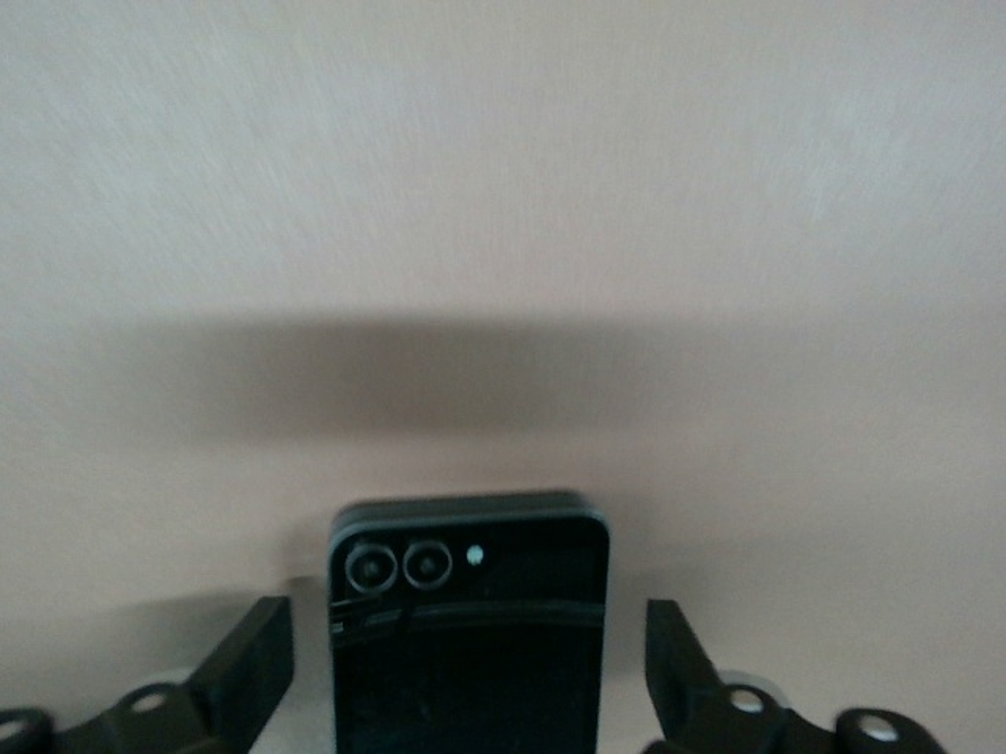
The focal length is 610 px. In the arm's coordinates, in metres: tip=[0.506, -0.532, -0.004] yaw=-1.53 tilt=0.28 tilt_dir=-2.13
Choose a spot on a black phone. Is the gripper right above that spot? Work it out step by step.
Black phone: at (466, 600)
Where the gripper would land: (469, 614)
Error right in the image ≈ -0.003 m
Error up in the image ≈ 0.011 m
Image right, in the arm's axes = (cos(yaw), sin(yaw)) = (cos(-1.53), sin(-1.53)) = (0.041, -0.999)
Image up, in the arm's axes = (-sin(yaw), cos(yaw)) = (0.999, 0.041)
Move = error right × image right + error up × image up = -0.003 × (0.041, -0.999) + 0.011 × (0.999, 0.041) = (0.011, 0.003) m
New position = tip + move = (0.506, -0.532) + (0.011, 0.003) = (0.517, -0.529) m
Length of the move = √(0.011² + 0.003²) = 0.011 m
Lined up (within 0.02 m)? 0.011 < 0.02, so yes
